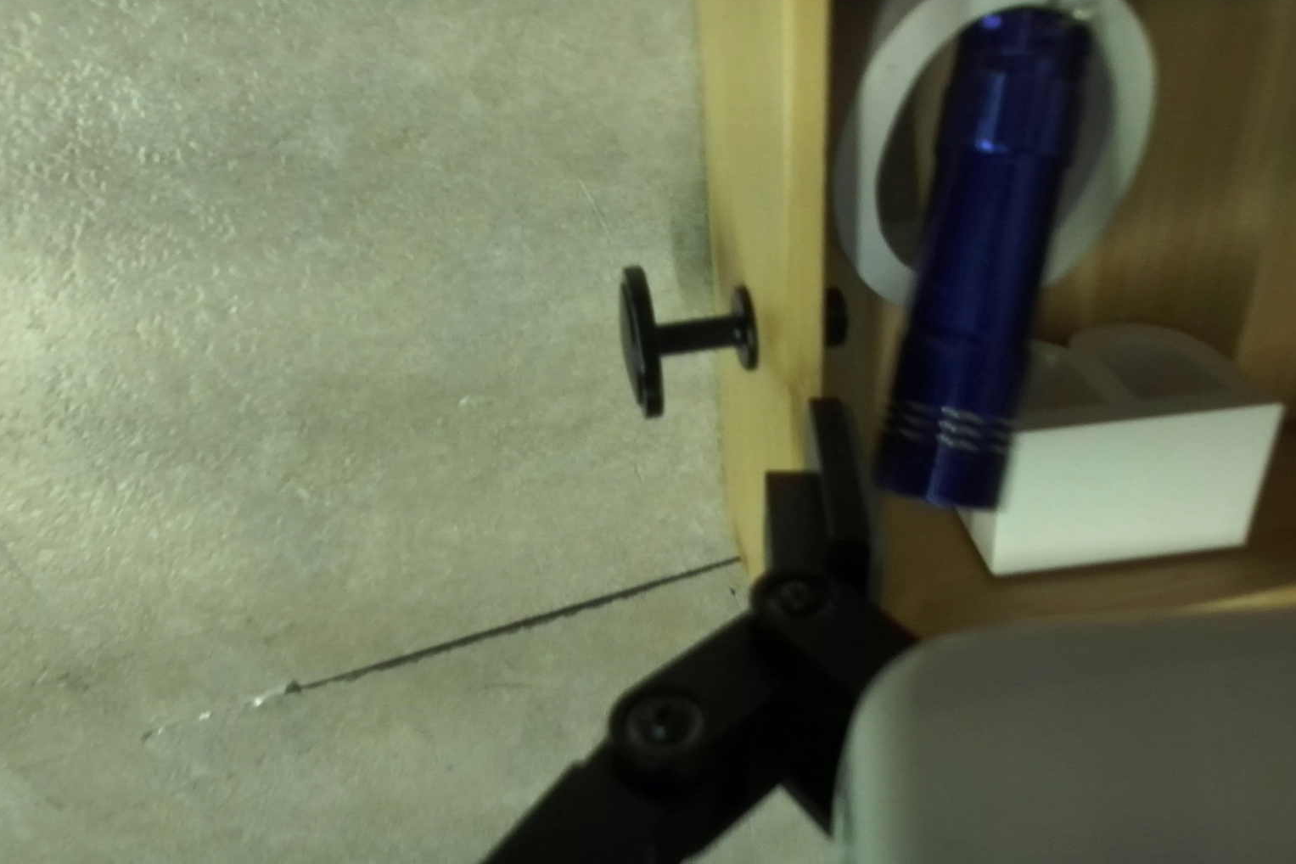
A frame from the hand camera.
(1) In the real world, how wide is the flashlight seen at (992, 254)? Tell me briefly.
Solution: The flashlight seen at (992, 254) measures 0.021 m across.
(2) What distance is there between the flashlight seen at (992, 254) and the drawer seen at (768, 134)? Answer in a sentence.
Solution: The drawer seen at (768, 134) lies at a distance from the flashlight seen at (992, 254) of about 0.045 m.
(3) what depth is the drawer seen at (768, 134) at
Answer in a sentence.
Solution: The estimated depth of the drawer seen at (768, 134) from the camera is 0.142 m.
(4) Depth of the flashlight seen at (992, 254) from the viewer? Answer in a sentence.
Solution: The range from the camera to the flashlight seen at (992, 254) is 0.156 m.
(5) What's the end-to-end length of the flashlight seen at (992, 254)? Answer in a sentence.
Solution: The true length of the flashlight seen at (992, 254), not its pixel size, is 0.086 m.
